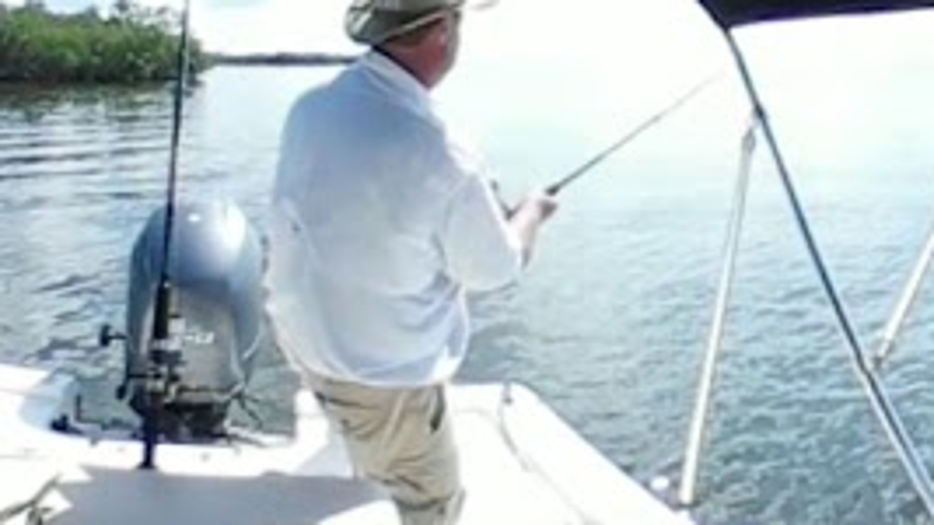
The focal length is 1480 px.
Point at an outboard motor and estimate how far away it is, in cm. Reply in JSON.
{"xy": [194, 320], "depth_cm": 421.8}
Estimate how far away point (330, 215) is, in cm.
294.1
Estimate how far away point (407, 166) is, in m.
2.883
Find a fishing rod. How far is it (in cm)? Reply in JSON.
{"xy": [169, 215], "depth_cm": 379.8}
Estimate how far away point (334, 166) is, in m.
2.913
